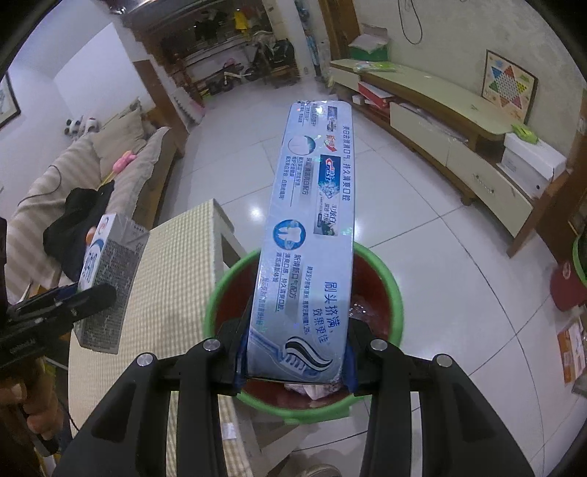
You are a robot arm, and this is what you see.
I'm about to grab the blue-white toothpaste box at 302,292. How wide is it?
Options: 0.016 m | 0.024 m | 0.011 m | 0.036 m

0.036 m

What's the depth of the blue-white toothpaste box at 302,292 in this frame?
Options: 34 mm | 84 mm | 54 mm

84 mm

